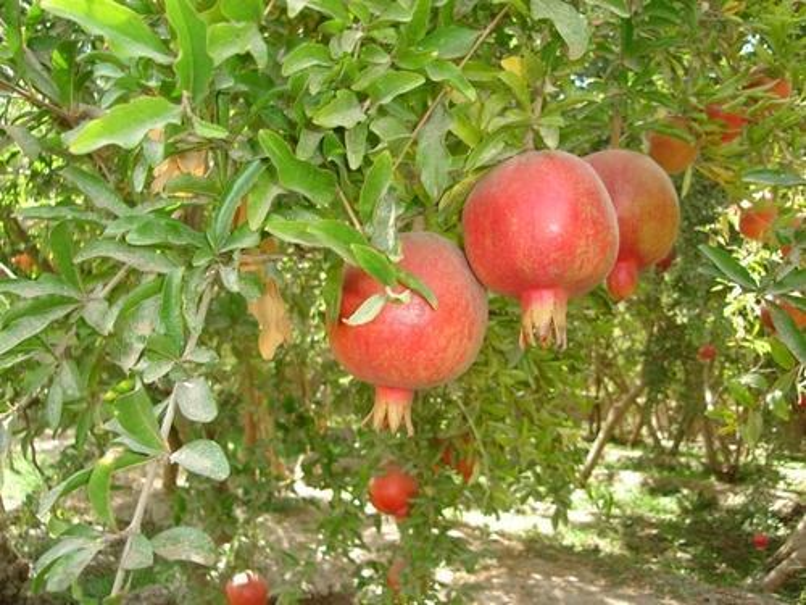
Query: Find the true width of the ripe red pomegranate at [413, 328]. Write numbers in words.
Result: eighty-two millimetres
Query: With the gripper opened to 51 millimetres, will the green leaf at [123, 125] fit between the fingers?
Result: yes
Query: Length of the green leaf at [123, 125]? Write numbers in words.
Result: fifty-nine millimetres
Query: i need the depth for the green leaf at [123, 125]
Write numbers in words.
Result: seven hundred six millimetres
